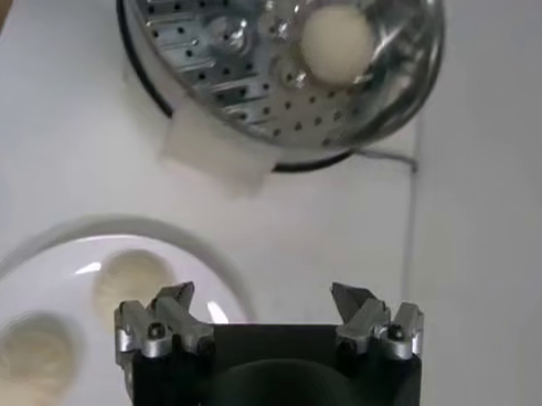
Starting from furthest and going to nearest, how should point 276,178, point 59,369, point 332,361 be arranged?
point 276,178 > point 59,369 > point 332,361

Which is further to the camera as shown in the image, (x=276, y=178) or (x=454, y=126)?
(x=454, y=126)

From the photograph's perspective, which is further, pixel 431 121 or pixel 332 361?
pixel 431 121

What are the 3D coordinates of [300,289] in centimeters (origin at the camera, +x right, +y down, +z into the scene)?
(3.7, 10.9, 45.9)

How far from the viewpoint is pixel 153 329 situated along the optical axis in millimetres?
145

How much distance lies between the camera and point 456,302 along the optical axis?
520 mm

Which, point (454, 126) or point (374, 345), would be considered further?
point (454, 126)

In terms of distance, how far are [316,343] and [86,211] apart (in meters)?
0.33

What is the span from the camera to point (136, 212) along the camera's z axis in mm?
408

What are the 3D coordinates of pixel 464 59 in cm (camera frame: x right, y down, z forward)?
(29.4, -22.0, 57.0)

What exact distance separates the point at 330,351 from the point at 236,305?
28.6 cm

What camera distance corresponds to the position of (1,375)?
1.087 ft

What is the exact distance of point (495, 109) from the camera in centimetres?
55.4

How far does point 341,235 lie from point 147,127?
0.29m

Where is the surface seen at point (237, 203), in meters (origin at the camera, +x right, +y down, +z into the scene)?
(-0.042, 0.001, 0.451)

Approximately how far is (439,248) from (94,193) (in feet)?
1.55

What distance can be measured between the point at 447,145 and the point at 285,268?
32.3 cm

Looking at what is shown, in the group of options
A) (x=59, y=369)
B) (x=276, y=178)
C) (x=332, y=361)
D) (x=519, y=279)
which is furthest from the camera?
(x=519, y=279)

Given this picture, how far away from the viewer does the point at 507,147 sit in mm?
547

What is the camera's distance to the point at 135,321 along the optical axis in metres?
0.15

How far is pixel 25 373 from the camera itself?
340 millimetres

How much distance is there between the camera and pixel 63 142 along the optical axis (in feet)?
1.30

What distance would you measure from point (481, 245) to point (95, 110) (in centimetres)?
54.5
